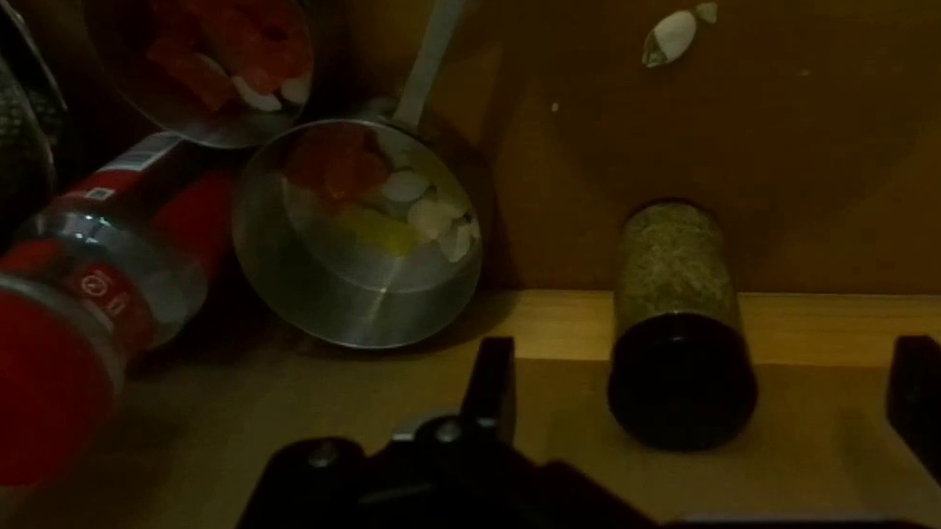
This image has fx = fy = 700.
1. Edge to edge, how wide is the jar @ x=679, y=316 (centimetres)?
4.1 centimetres or so.
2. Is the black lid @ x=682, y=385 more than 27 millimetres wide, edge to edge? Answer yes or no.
yes
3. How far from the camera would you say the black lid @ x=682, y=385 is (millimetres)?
The camera is 223 millimetres from the black lid @ x=682, y=385.
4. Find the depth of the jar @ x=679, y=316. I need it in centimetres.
Approximately 22.3 centimetres.
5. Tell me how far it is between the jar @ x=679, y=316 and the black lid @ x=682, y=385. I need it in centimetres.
About 2.2 centimetres apart.
